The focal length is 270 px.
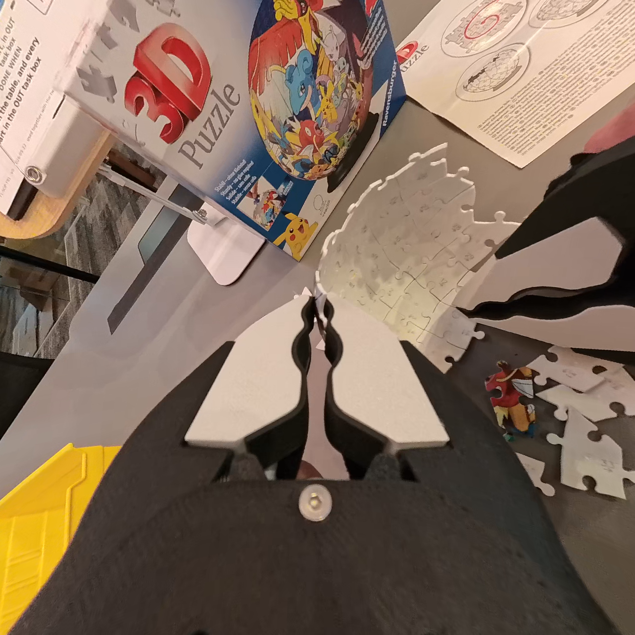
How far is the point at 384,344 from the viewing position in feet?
0.30

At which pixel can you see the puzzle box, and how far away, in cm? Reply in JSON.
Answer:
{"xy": [240, 120], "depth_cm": 17.6}

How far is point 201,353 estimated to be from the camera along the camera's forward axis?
1.069 ft

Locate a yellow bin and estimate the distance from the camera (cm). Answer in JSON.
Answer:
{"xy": [41, 515], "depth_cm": 31.8}

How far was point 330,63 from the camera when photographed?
194 mm

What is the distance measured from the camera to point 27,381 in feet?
2.71

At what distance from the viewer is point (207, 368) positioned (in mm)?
83

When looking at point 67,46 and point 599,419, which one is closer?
point 599,419

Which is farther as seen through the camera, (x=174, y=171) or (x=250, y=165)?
(x=250, y=165)

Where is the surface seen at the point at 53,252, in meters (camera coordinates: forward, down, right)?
(3.152, -0.773, -3.125)

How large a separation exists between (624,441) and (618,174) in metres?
0.14

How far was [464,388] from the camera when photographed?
17.5 centimetres

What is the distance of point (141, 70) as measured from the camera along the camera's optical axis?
0.442 ft

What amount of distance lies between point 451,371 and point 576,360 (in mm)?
64

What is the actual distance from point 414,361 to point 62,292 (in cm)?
390.7

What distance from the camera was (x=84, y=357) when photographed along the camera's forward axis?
506mm

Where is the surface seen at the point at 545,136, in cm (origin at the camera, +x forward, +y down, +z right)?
(18.8, -12.8, 16.0)

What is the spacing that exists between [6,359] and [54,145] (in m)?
0.96

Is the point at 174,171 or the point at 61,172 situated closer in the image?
the point at 174,171

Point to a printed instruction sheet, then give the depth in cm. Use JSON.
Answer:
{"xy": [515, 86], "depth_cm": 20.6}
